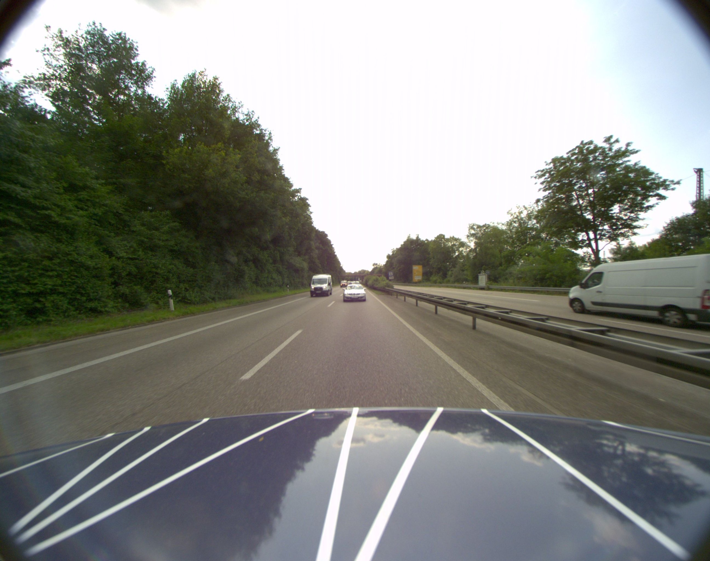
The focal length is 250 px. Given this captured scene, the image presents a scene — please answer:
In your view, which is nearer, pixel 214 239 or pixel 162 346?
pixel 162 346

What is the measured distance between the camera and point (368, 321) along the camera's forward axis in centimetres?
1048

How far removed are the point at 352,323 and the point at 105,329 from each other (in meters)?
8.78

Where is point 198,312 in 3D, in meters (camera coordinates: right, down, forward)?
(-8.85, 1.63, 13.97)

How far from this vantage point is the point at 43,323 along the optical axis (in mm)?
8664

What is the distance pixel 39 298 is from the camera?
28.9 feet

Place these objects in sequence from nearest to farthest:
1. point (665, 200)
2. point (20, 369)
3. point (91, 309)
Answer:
point (20, 369)
point (91, 309)
point (665, 200)

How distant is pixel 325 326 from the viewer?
30.7 ft

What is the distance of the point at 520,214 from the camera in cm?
5656

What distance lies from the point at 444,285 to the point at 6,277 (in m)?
55.6

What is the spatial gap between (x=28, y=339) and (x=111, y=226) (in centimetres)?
795

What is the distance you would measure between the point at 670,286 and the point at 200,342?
15493mm

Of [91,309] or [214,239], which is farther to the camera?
[214,239]

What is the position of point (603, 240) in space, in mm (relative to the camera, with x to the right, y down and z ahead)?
(20378, -3537, 20561)

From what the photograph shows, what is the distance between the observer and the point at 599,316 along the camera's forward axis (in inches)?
472

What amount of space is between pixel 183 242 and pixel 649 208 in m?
33.7

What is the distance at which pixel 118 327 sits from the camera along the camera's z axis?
30.4ft

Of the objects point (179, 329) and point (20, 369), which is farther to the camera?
point (179, 329)

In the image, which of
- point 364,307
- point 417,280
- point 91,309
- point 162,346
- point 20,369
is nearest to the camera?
point 20,369

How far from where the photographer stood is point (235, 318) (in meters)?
12.5

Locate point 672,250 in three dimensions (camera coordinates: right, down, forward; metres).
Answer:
(38.85, -4.03, 30.60)

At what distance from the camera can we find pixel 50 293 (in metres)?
8.99

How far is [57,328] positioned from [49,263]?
252 centimetres
